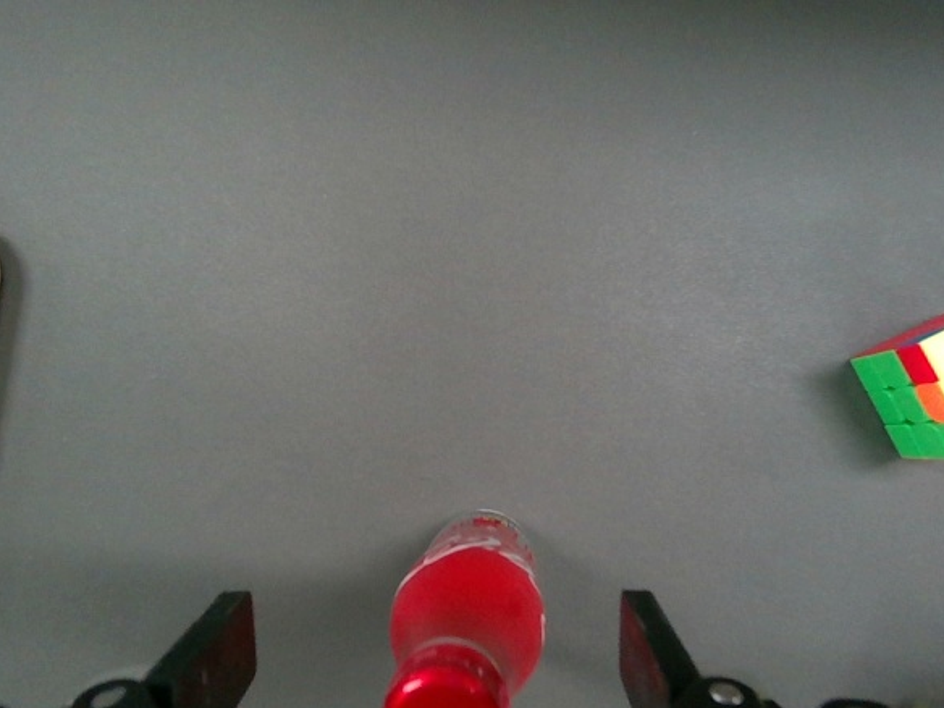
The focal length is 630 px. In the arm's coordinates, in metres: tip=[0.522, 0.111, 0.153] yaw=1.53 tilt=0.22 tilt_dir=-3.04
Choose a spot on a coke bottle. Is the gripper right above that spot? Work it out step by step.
Coke bottle: at (463, 647)
Spot straight below the gripper: (446, 566)
Gap right in the picture ≈ 0.007 m
Gap up in the picture ≈ -0.010 m
Picture right, in the arm's axes = (cos(yaw), sin(yaw)) = (cos(1.53), sin(1.53)) = (0.041, 0.999)
Picture up, in the arm's axes = (-sin(yaw), cos(yaw)) = (-0.999, 0.041)
Move = gap right * picture right + gap up * picture up = 0.007 * (0.041, 0.999) + (-0.010) * (-0.999, 0.041) = (0.010, 0.007) m
New position = tip + move = (0.522, 0.111) + (0.010, 0.007) = (0.532, 0.118) m
Distance to move = sqrt(0.010^2 + 0.007^2) = 0.012 m
Lined up (within 0.02 m)? 0.012 < 0.02, so yes
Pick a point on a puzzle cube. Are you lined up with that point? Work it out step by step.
Puzzle cube: at (925, 388)
Spot straight below the gripper: (446, 566)
Gap right in the picture ≈ 0.207 m
Gap up in the picture ≈ 0.060 m
Picture right, in the arm's axes = (cos(yaw), sin(yaw)) = (cos(1.53), sin(1.53)) = (0.041, 0.999)
Picture up, in the arm's axes = (-sin(yaw), cos(yaw)) = (-0.999, 0.041)
Move = gap right * picture right + gap up * picture up = 0.207 * (0.041, 0.999) + 0.060 * (-0.999, 0.041) = (-0.051, 0.209) m
New position = tip + move = (0.522, 0.111) + (-0.051, 0.209) = (0.471, 0.320) m
Distance to move = sqrt((-0.051)^2 + 0.209^2) = 0.215 m
Lined up (within 0.02 m)? 0.215 >= 0.02, so no
